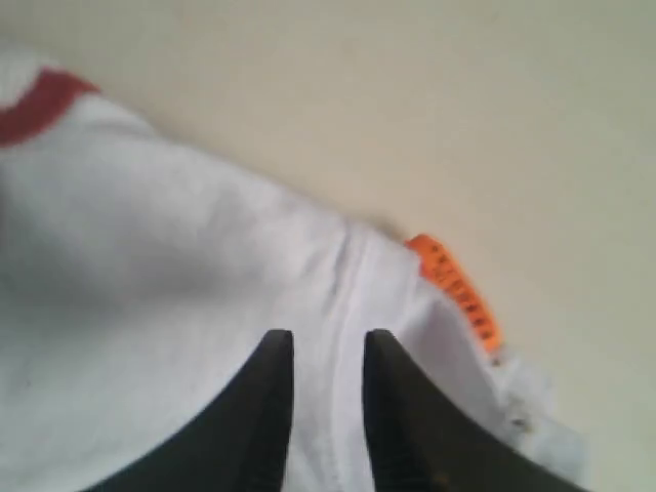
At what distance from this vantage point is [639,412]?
0.623 ft

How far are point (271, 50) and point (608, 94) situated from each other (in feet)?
0.48

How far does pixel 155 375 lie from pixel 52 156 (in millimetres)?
75

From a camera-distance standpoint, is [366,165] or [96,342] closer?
[96,342]

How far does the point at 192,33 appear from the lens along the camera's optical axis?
0.19 metres

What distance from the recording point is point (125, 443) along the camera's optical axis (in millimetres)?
146

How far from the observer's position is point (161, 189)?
6.45 inches

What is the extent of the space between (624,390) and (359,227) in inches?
4.63

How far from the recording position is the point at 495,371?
6.98 inches

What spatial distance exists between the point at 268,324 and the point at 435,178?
3.35 inches

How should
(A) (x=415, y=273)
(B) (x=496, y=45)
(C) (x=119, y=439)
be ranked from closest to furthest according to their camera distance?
(C) (x=119, y=439)
(A) (x=415, y=273)
(B) (x=496, y=45)

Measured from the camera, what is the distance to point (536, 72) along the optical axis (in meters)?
0.22

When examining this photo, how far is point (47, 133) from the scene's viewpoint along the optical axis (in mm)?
162

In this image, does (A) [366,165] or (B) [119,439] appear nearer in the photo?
(B) [119,439]

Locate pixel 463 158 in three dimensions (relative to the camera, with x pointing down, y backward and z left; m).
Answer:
(-0.027, -0.200, -0.054)

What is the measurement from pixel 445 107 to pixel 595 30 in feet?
0.28

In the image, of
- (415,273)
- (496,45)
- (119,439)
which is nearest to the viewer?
(119,439)

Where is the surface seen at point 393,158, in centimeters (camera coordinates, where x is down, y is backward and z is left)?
(-2.6, -19.3, -2.6)

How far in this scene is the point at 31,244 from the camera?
0.15 metres

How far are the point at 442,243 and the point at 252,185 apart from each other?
7.3 cm

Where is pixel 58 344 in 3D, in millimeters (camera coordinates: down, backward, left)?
(35, -148, 78)

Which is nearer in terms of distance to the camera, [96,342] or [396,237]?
[96,342]

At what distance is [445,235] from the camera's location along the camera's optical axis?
190 millimetres
